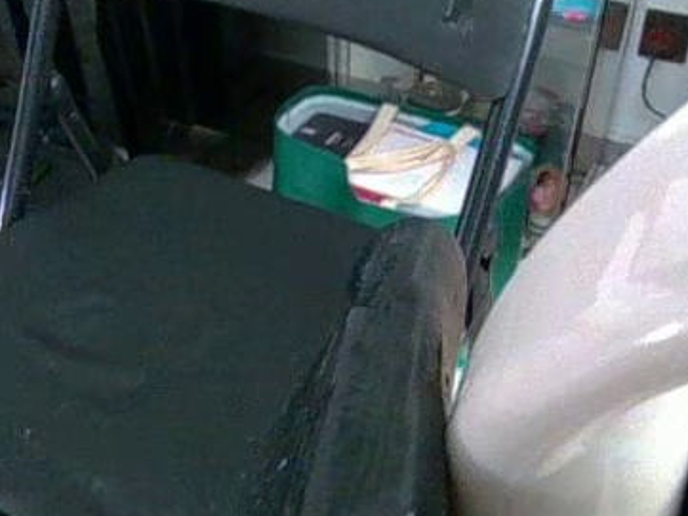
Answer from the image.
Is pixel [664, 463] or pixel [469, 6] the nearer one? pixel [664, 463]
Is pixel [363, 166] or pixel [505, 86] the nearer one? pixel [505, 86]
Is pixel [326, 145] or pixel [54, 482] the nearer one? pixel [54, 482]
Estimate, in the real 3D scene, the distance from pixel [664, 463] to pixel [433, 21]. 46.6 cm
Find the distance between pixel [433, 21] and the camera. 49.3 cm
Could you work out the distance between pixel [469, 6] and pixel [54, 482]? 38.3 cm
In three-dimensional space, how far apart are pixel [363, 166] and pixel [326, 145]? 6.1 cm
